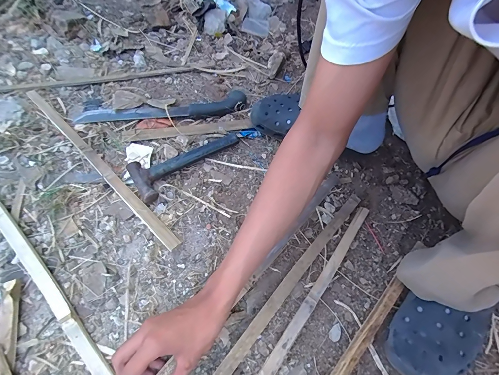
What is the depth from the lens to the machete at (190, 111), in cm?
60.9
